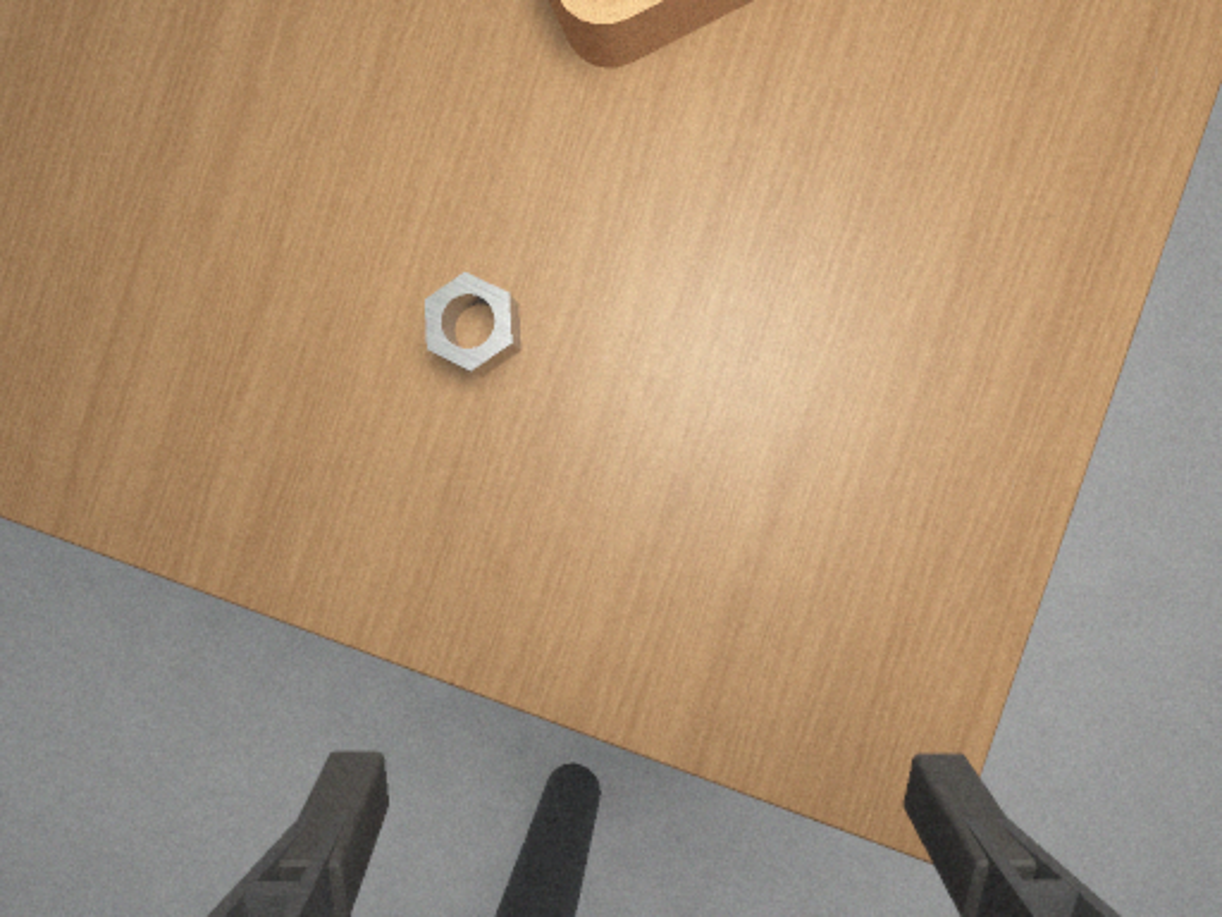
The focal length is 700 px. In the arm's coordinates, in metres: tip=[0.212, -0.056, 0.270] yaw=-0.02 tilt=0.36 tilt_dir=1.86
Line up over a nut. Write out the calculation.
Nut: pixel (447, 318)
Spot straight below the gripper: (662, 572)
Offset right in the image ~ -0.100 m
Offset up in the image ~ 0.115 m
Image right, in the arm's axes = (cos(yaw), sin(yaw)) = (cos(-0.02), sin(-0.02)) = (1.000, -0.020)
Image up, in the arm's axes = (-sin(yaw), cos(yaw)) = (0.020, 1.000)
Move = offset right * image right + offset up * image up = -0.100 * (1.000, -0.020) + 0.115 * (0.020, 1.000) = (-0.098, 0.117) m
Target = tip + move = (0.212, -0.056) + (-0.098, 0.117) = (0.114, 0.061) m
Length of the move = sqrt((-0.098)**2 + 0.117**2) = 0.153 m
Lined up to begin with (within 0.02 m)? 0.153 >= 0.02, so no
